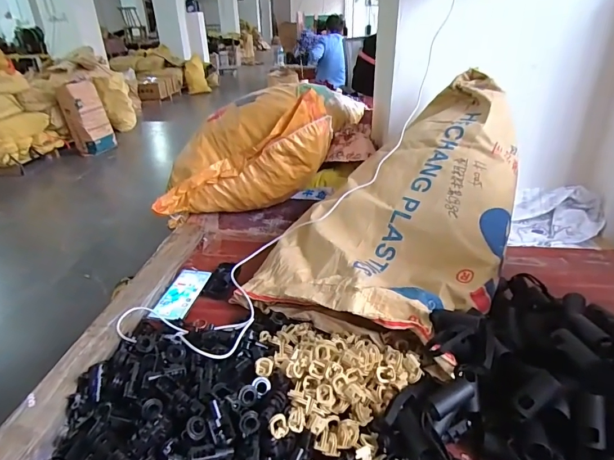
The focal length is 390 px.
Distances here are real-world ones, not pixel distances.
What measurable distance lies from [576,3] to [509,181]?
57.6 cm

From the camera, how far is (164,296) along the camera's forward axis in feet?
2.659

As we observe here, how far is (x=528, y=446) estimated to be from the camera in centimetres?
48.6

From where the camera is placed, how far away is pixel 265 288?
29.23 inches

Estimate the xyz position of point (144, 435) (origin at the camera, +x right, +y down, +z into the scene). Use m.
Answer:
(-0.198, 0.250, 0.470)

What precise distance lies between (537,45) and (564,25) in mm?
70

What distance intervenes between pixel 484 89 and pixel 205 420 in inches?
34.00

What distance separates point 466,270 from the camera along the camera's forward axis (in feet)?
2.279

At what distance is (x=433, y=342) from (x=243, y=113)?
0.752 meters

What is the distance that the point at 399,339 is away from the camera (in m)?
0.636

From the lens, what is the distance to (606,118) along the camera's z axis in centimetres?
110.1

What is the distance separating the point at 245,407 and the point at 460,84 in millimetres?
838

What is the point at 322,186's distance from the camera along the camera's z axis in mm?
1308

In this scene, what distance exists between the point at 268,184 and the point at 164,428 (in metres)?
0.678

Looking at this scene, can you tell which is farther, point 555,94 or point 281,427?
point 555,94

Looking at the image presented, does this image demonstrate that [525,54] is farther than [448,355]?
Yes

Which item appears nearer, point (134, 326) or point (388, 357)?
point (388, 357)

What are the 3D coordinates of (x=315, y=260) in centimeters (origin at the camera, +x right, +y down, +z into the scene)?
(1.6, 6.0, 76.3)

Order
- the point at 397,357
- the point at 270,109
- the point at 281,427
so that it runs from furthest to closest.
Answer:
the point at 270,109 → the point at 397,357 → the point at 281,427

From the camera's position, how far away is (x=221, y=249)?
1.004 meters

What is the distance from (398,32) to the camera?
1037 millimetres

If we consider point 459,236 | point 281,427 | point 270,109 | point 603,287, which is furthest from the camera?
point 270,109

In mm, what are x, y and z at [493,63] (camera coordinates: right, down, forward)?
(510, -459, 1082)
